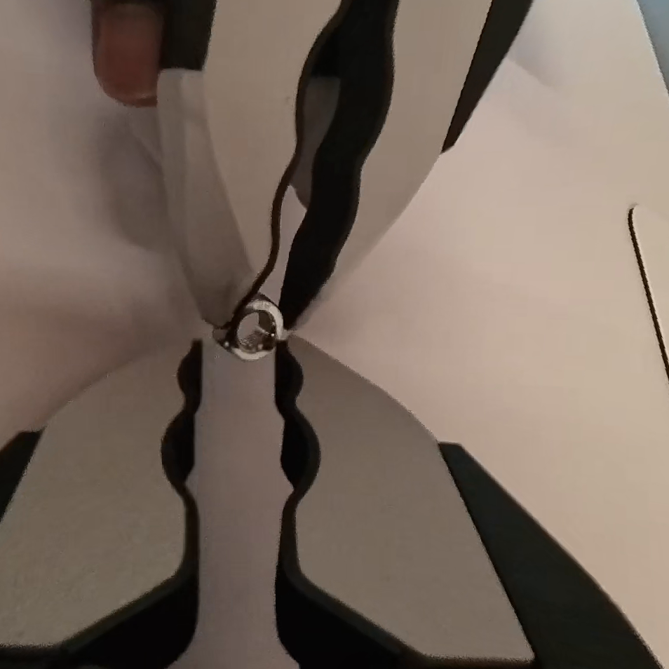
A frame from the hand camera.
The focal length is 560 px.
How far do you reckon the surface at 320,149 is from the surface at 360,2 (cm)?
3.0 centimetres
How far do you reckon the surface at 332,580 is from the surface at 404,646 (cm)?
1.1 centimetres
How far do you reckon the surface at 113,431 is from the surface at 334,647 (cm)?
4.6 centimetres
